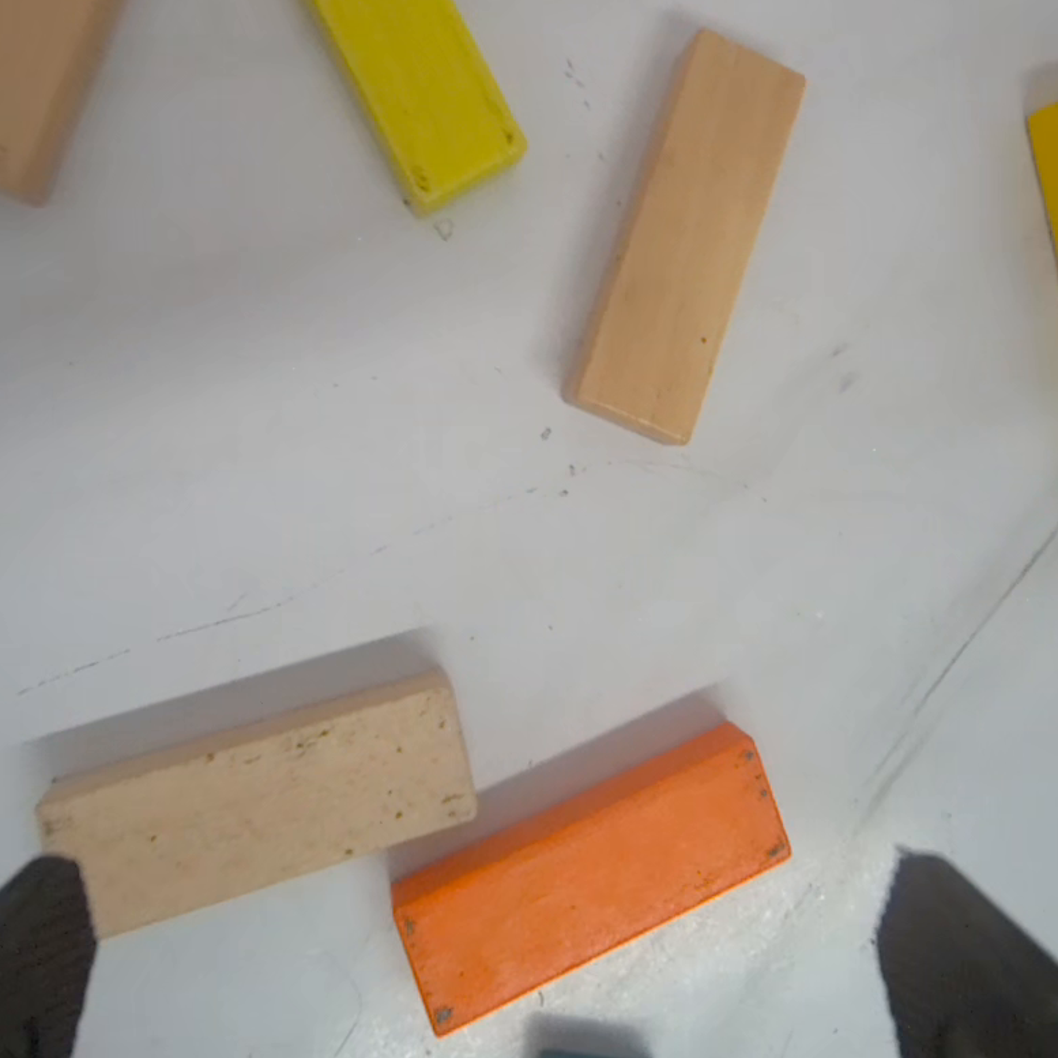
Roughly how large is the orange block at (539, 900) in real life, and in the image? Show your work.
Physical span ≈ 8.8 cm
Edge pixels: (409, 963), (770, 789)
Apparent span = √((770 − 409)² + (963 − 789)²) = 401 px
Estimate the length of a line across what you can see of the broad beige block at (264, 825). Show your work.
Physical span ≈ 3.1 cm
Edge pixels: (236, 730), (281, 880)
Apparent span = √((281 − 236)² + (880 − 730)²) = 157 px
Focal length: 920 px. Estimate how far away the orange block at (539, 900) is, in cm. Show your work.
Distance = focal length × physical span ÷ apparent span = 920 × 8.8 ÷ 401 = 20.2 cm
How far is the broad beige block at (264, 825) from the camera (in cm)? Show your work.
Distance = focal length × physical span ÷ apparent span = 920 × 3.1 ÷ 157 = 18.2 cm
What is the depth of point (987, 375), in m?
0.239
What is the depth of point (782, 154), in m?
0.218
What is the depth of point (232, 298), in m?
0.212
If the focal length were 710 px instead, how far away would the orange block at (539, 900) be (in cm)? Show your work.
Distance = focal length × physical span ÷ apparent span = 710 × 8.8 ÷ 401 = 15.6 cm
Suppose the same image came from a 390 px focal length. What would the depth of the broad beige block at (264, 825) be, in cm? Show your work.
Distance = focal length × physical span ÷ apparent span = 390 × 3.1 ÷ 157 = 7.7 cm
